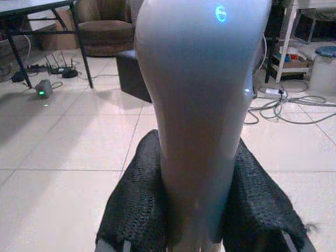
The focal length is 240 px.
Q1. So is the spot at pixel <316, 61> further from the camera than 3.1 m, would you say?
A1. Nope

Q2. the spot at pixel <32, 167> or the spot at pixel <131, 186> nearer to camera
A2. The spot at pixel <131, 186> is the nearer one.

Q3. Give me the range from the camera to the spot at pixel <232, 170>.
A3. The spot at pixel <232, 170> sits about 0.060 m away.

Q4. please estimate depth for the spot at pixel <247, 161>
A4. About 0.068 m from the camera.

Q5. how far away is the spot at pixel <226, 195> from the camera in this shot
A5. I'd estimate 0.063 m.

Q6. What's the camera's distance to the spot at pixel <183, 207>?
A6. About 0.062 m.

